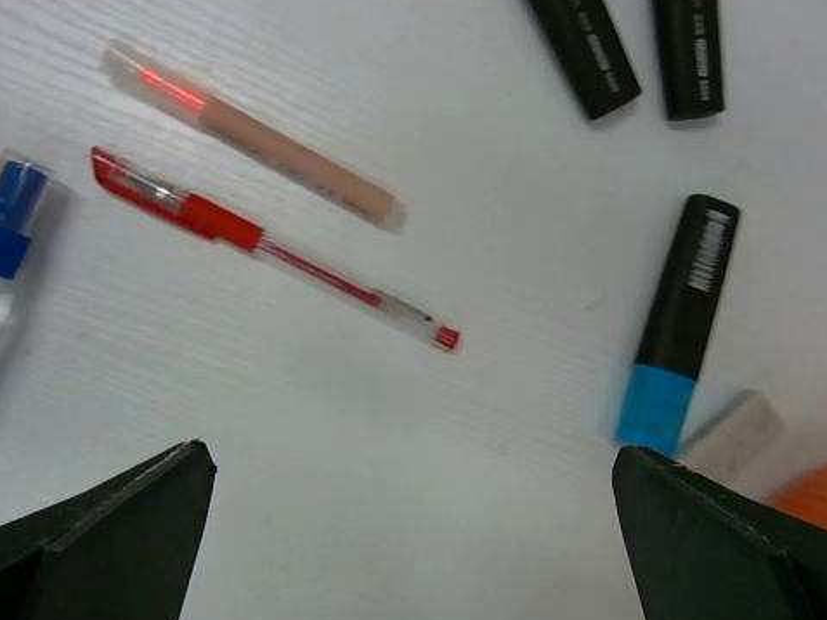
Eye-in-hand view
Compute the distance between the fingertips and the pale strip. Roughly is fine. Write numbers in words.

one hundred fifty-four millimetres

From the tips of the fingers, how far is it to the red pen? Roughly is fine. Write numbers in words.

one hundred thirty-six millimetres

Which way, and how far, should the hand shift sideways to be centered on the blue-capped highlighter? Roughly is fine. Write numbers in words.

right: one hundred six millimetres

From where this photo was taken, how far away is the blue-capped highlighter? Roughly is fine. Write numbers in words.

two hundred sixty-seven millimetres

is the white eraser left of the jaws
Yes or no?

no

How far back from the lens is the white eraser? Roughly is fine. Write numbers in words.

two hundred seventy-seven millimetres

